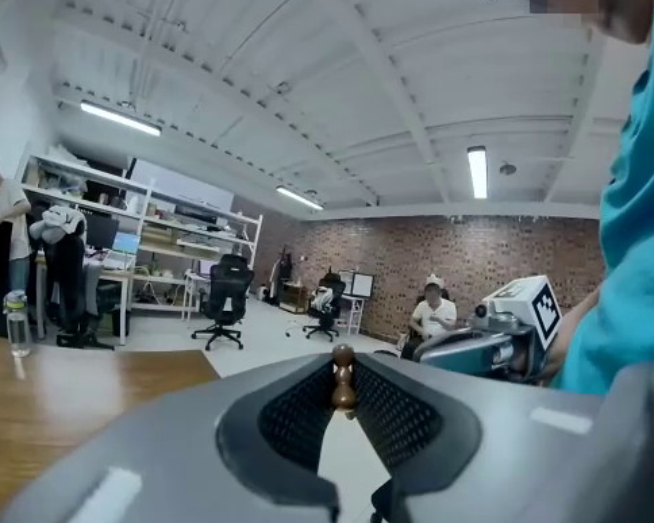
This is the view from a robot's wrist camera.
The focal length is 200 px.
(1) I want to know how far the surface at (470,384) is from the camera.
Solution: The surface at (470,384) is at a depth of 49 mm.
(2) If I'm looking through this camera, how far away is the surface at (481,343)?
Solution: The surface at (481,343) sits 150 mm from the camera.
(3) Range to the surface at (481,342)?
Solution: The distance between the lens and the surface at (481,342) is 151 mm.
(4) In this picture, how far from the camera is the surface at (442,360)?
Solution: In this image, the depth of the surface at (442,360) is roughly 160 mm.
